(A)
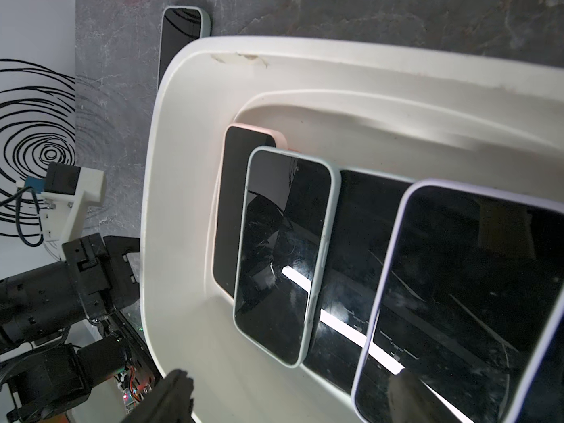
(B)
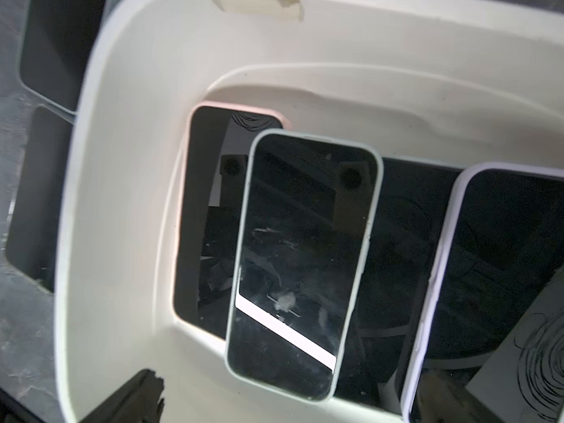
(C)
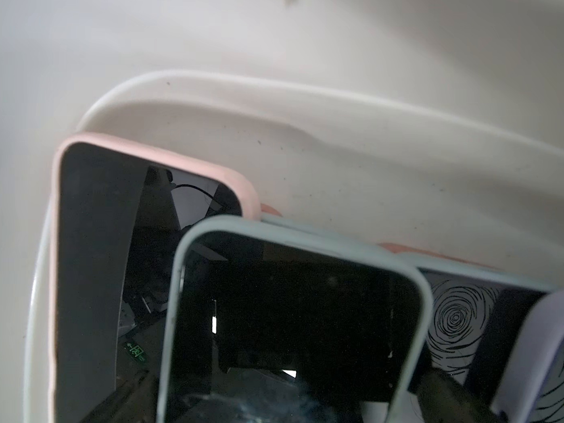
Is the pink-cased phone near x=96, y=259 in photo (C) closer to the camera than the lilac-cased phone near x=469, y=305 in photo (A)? yes
